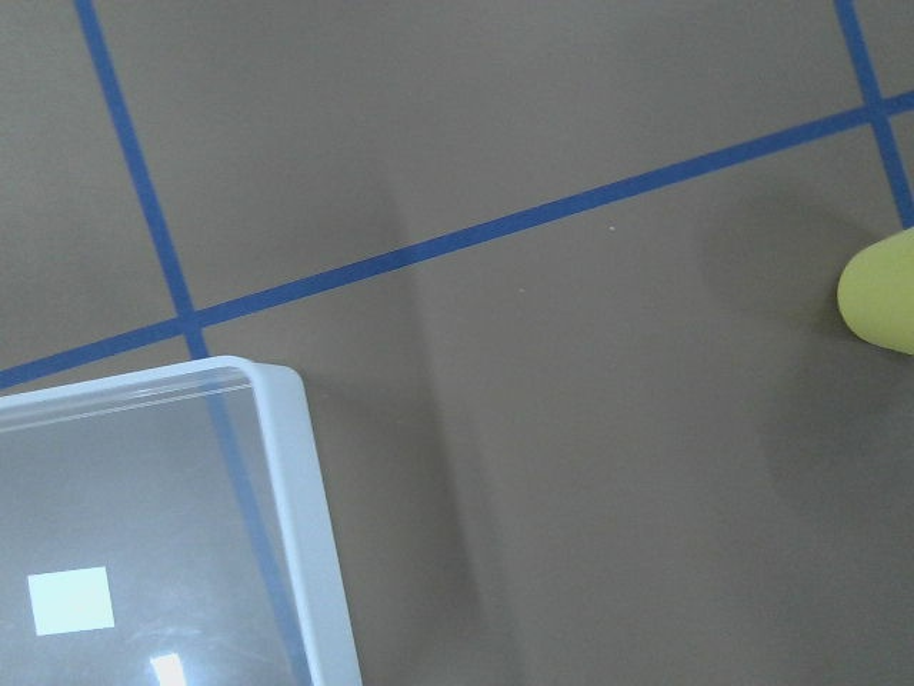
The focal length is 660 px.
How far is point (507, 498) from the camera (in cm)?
37.6
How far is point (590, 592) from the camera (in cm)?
37.8
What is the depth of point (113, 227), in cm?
36.6
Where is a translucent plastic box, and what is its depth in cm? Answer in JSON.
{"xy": [169, 553], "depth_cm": 37.1}
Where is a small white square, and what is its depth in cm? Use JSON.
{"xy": [72, 600], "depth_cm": 37.0}
